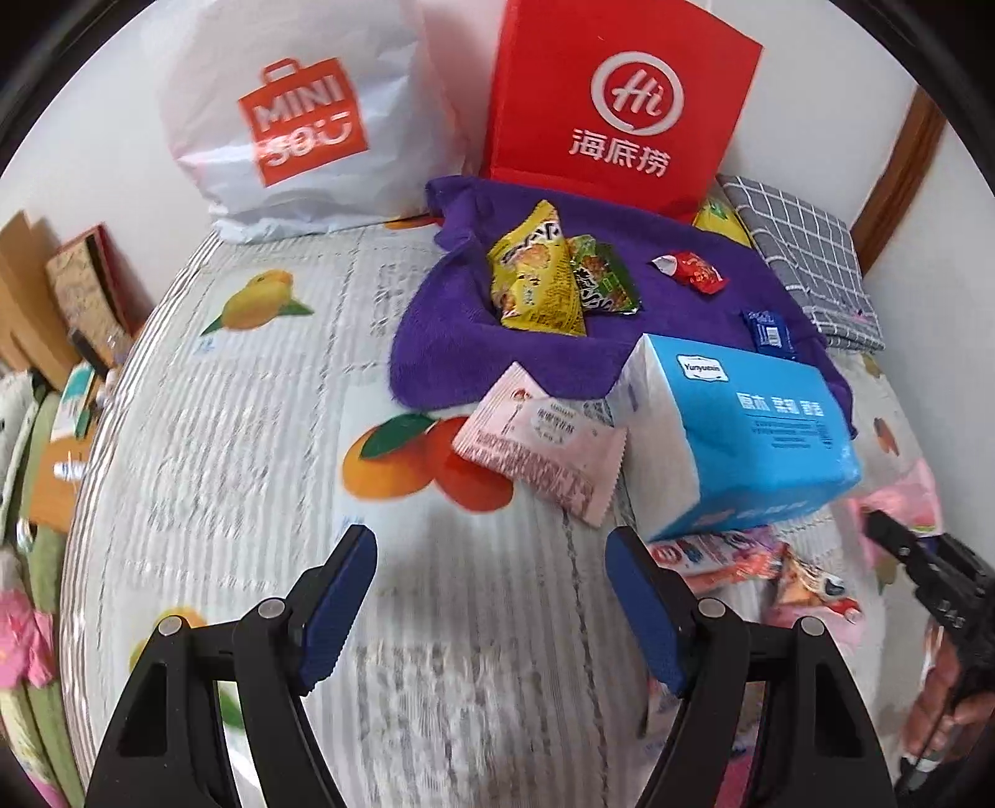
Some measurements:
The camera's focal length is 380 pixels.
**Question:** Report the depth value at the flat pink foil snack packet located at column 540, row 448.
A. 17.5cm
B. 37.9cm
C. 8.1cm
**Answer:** A. 17.5cm

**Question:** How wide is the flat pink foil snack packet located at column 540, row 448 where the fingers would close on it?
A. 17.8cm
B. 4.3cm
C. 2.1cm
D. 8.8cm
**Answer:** B. 4.3cm

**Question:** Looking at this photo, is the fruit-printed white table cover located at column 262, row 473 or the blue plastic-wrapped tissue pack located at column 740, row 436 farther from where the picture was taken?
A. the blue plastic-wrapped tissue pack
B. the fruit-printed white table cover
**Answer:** B. the fruit-printed white table cover

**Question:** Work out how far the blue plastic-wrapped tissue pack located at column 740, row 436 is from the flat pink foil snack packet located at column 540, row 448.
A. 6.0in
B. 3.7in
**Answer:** B. 3.7in

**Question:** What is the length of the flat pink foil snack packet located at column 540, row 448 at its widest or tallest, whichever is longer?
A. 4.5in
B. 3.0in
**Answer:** B. 3.0in

